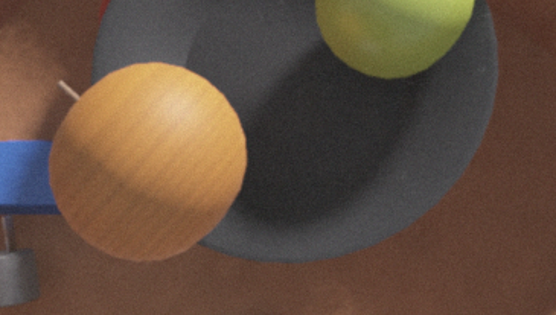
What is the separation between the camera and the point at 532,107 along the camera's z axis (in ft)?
1.840

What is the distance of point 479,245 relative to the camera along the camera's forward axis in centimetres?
54.6

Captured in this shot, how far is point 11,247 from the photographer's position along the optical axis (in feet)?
1.704

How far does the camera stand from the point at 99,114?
0.402m
